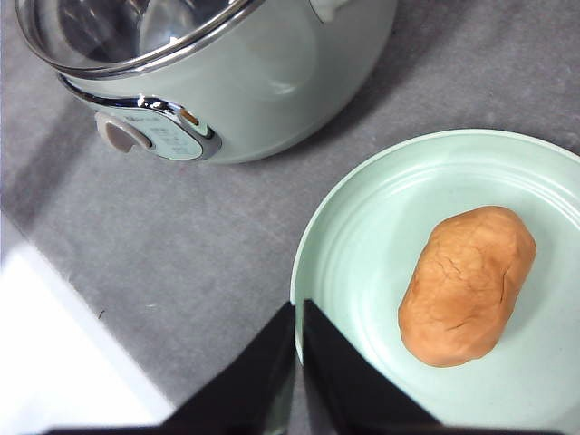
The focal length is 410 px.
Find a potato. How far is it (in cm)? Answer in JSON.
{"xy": [467, 285], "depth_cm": 19.8}
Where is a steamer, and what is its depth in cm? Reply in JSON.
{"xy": [263, 82], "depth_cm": 23.7}
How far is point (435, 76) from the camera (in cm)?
30.0
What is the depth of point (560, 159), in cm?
23.1
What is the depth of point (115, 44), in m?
0.33
